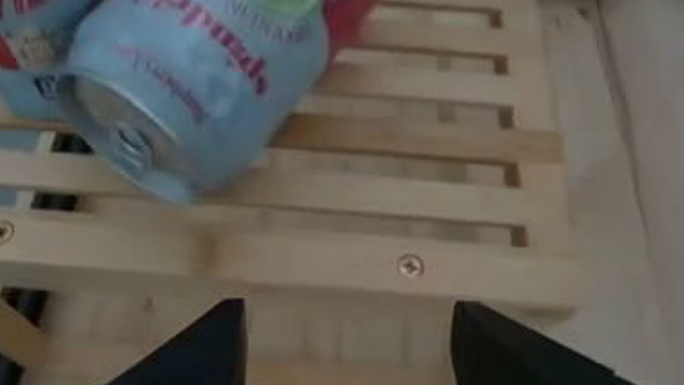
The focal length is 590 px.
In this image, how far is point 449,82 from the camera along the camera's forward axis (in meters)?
0.239

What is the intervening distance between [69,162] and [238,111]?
8.5 cm

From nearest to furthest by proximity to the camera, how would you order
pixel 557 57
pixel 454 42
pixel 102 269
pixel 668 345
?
1. pixel 102 269
2. pixel 454 42
3. pixel 668 345
4. pixel 557 57

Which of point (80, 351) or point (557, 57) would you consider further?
point (557, 57)

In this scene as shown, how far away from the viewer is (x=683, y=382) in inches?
13.83

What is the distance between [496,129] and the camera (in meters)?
0.228

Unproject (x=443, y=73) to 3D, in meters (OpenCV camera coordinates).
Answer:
(0.040, -0.047, 0.241)

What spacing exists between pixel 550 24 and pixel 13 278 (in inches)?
17.92

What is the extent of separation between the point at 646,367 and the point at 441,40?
243mm

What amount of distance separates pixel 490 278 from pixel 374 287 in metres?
0.039

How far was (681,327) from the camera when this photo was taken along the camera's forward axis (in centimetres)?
37.0

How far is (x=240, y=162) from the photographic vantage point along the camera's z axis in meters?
0.174

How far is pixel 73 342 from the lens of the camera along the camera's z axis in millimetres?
334

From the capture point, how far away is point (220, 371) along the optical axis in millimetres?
77

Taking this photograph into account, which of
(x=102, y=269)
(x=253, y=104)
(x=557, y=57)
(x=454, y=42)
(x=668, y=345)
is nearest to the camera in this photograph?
(x=253, y=104)

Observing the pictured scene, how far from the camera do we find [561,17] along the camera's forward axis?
0.512m

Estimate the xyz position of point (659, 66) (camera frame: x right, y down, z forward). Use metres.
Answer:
(0.254, -0.100, 0.489)

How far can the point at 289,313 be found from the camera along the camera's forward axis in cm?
35.5

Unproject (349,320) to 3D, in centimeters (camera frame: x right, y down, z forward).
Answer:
(0.4, 7.8, 35.6)

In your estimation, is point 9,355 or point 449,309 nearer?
point 449,309

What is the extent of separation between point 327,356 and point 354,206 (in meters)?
0.166

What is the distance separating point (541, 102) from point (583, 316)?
0.617 ft
